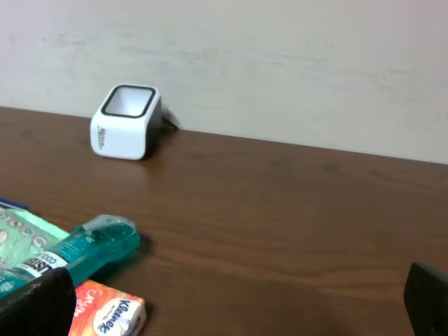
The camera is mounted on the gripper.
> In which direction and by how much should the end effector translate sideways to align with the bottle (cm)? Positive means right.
-11.9
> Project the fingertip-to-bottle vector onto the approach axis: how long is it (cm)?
16.9
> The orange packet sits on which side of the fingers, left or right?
left
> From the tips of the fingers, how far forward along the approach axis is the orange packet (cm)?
10.4
